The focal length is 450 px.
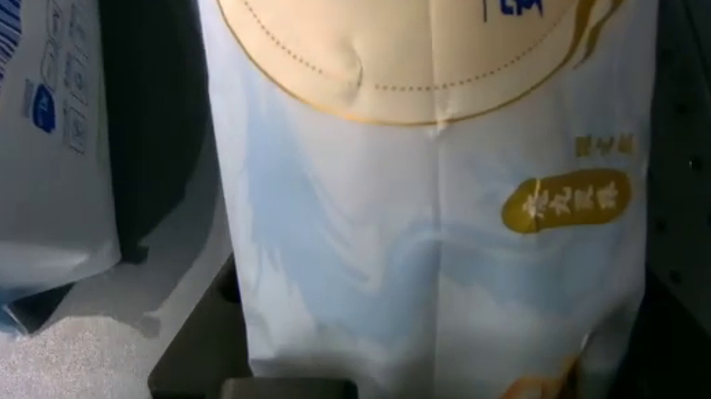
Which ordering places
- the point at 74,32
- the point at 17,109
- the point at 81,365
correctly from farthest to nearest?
the point at 81,365
the point at 74,32
the point at 17,109

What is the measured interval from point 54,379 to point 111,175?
0.07 m

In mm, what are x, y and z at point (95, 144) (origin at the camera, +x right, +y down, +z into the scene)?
(-72, -15, 129)

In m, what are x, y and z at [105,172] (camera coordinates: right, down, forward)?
(-0.075, -0.008, 0.140)

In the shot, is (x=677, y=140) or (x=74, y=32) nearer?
(x=74, y=32)

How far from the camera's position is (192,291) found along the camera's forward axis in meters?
0.16

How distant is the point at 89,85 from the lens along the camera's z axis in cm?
12.5

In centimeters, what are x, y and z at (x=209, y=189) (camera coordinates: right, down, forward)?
(-5.2, -0.4, 16.5)

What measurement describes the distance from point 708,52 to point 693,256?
0.277ft

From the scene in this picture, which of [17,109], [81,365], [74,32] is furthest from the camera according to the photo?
[81,365]

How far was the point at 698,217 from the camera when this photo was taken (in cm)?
18.0

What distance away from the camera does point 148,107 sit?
16.5 cm

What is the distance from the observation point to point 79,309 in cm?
15.1

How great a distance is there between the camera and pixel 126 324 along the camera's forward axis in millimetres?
154

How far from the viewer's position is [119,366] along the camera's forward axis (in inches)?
5.99

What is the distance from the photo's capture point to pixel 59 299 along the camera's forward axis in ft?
0.49

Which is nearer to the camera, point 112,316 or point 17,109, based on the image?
point 17,109

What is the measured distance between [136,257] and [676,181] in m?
0.22

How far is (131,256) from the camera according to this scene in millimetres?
157

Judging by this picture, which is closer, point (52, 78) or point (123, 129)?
point (52, 78)

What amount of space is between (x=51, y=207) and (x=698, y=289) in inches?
9.18

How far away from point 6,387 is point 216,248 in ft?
0.23

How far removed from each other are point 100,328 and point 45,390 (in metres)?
0.02
